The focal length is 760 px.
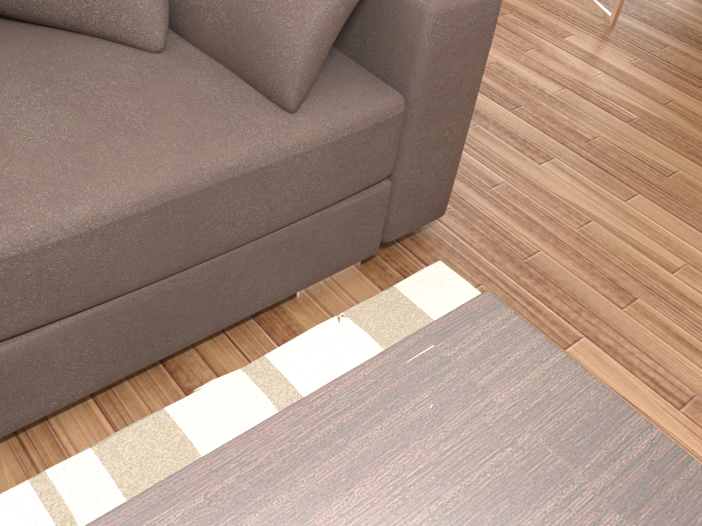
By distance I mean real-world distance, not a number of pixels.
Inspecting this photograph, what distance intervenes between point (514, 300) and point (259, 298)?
714mm

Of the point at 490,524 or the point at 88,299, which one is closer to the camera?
the point at 490,524

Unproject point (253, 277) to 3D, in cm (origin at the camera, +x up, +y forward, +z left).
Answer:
(-3, 174, 23)

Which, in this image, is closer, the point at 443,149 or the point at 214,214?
the point at 214,214

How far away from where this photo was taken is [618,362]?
6.38 ft

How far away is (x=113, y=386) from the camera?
5.57 feet

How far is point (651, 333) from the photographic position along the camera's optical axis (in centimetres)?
204

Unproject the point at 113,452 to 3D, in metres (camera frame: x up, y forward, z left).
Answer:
(-0.39, 1.57, 0.49)

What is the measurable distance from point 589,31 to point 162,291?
2600 millimetres

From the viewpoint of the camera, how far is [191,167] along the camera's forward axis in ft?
4.68

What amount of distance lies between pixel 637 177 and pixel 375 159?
1223 mm

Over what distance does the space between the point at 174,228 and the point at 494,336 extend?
653 mm

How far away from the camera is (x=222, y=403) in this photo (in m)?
1.70

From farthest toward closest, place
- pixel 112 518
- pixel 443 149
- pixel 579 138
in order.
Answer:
1. pixel 579 138
2. pixel 443 149
3. pixel 112 518

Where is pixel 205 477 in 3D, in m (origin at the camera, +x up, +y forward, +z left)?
(-0.27, 0.95, 0.18)

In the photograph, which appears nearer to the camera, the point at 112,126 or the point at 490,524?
the point at 490,524

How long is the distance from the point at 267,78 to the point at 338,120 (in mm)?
174

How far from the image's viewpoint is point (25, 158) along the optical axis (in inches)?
53.6

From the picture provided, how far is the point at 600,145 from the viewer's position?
2697 millimetres

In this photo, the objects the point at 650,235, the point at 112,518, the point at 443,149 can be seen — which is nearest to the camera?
the point at 112,518

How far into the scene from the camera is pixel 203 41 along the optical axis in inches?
65.4

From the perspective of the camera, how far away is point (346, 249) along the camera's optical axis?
6.34 ft

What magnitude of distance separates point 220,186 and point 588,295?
1.14 meters
